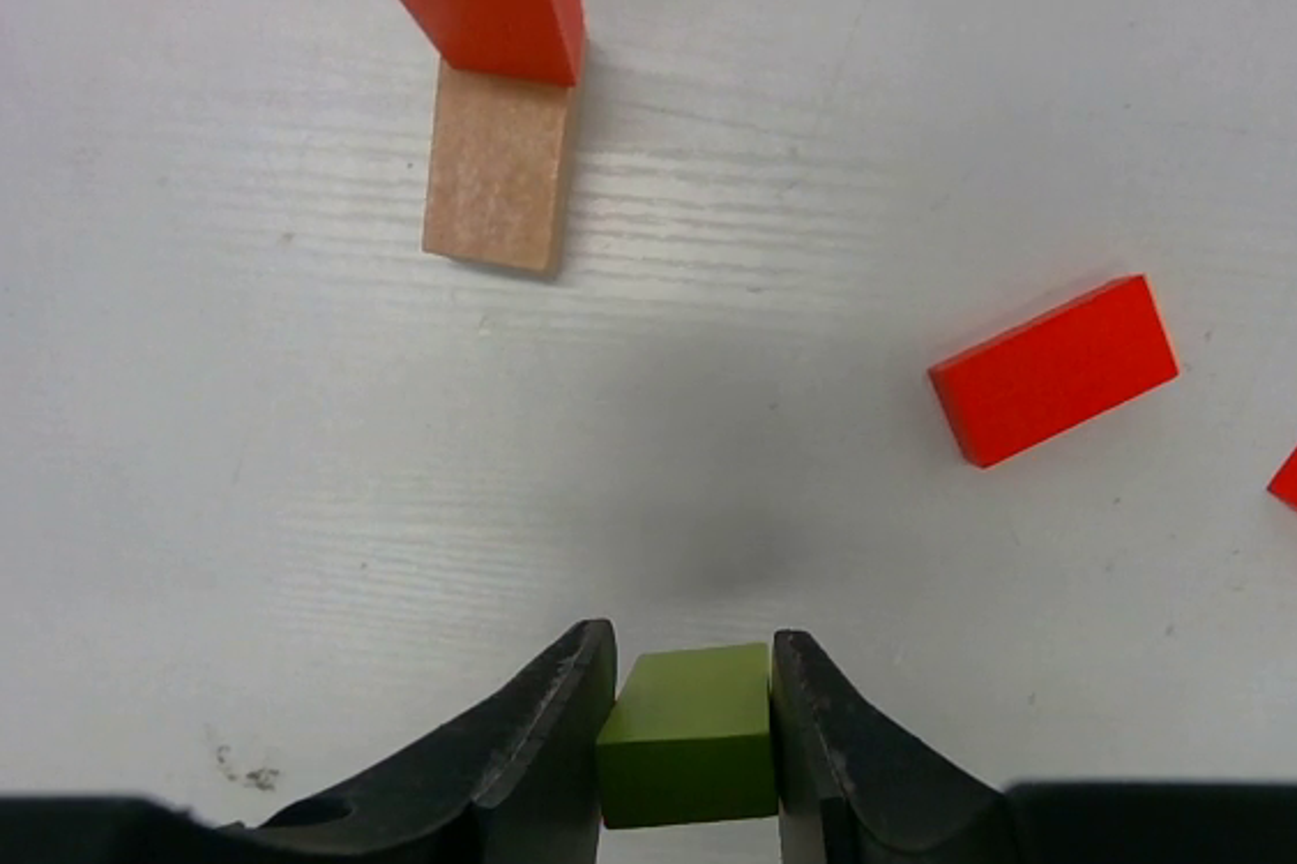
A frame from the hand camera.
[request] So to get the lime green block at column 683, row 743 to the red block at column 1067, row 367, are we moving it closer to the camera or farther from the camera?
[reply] Farther
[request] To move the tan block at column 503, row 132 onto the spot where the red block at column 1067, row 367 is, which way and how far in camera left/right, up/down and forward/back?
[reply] Right by 118 millimeters, down by 39 millimeters and forward by 29 millimeters
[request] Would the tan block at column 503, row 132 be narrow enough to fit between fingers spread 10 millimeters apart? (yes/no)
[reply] No
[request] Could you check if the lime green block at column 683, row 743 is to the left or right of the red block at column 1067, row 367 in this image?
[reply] Left
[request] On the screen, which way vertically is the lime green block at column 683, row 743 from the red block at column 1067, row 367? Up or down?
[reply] Down
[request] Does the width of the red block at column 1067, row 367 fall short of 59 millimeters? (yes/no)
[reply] Yes
